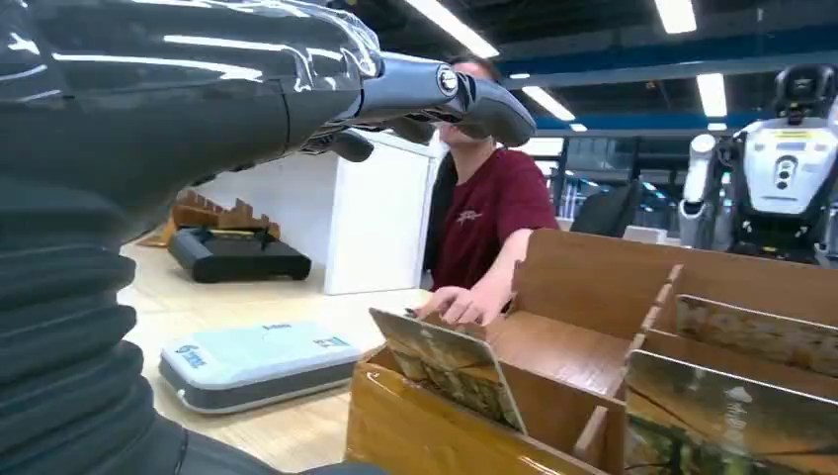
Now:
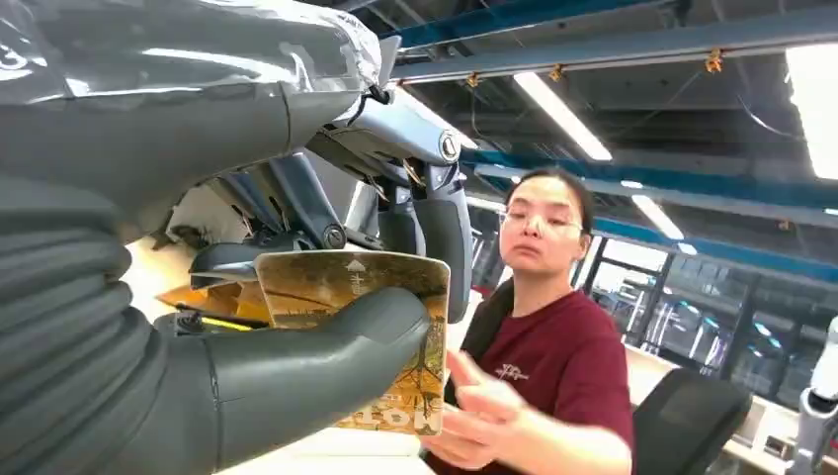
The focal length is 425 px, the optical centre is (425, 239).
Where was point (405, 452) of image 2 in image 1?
[408, 283]
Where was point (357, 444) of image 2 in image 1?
[372, 280]
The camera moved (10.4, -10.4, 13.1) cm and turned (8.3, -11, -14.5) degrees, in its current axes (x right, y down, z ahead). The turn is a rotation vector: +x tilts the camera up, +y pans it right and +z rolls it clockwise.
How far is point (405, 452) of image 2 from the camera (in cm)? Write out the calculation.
Match in image 1: (408, 283)
Lens distortion: small
Without the rotation = (408, 283) rotated by (-8.3, 11, 14.5) degrees = (471, 351)
Parallax in y = 351 - 452 = -101 px
Pixels from centre = 351 - 239 = 112 px
Depth = (focal length * move down - pixels from centre * move ahead) / parallax = (425 * (-10.4) - 112 * 13.1) / (-101) = (-4420 - 1467.2) / (-101) = -5887.2 / (-101) = 58.3 cm
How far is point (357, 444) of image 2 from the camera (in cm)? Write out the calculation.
Match in image 1: (372, 280)
Lens distortion: small
Without the rotation = (372, 280) rotated by (-8.3, 11, 14.5) degrees = (436, 338)
Parallax in y = 338 - 444 = -106 px
Pixels from centre = 338 - 239 = 99 px
Depth = (focal length * move down - pixels from centre * move ahead) / parallax = (425 * (-10.4) - 99 * 13.1) / (-106) = (-4420 - 1296.9) / (-106) = -5716.9 / (-106) = 53.9 cm
